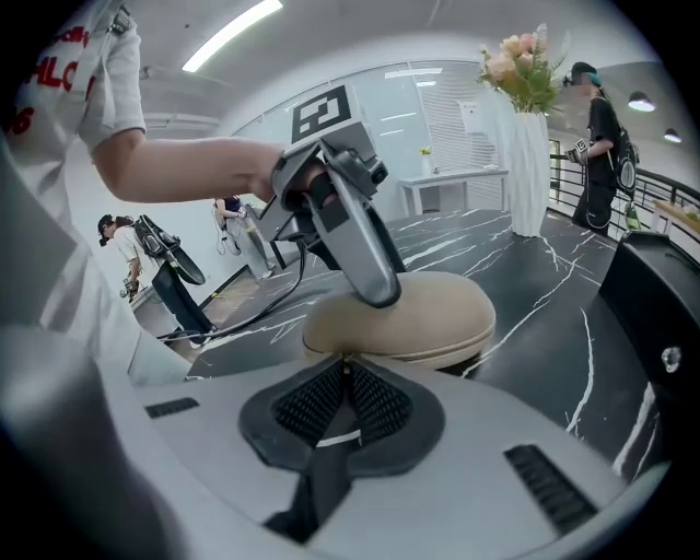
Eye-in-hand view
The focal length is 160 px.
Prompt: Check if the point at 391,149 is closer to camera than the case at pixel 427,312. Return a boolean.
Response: False

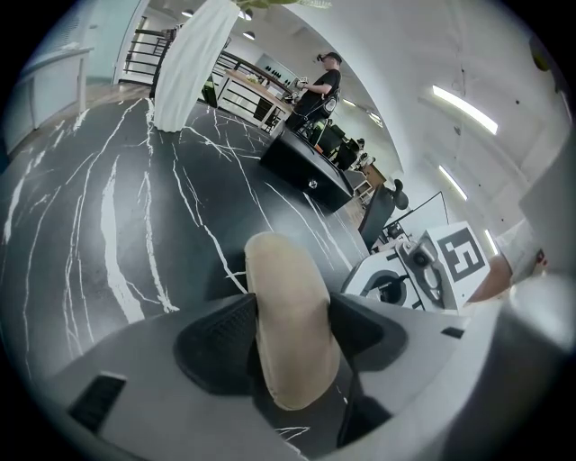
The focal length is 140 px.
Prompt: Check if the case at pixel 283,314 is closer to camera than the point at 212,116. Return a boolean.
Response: True

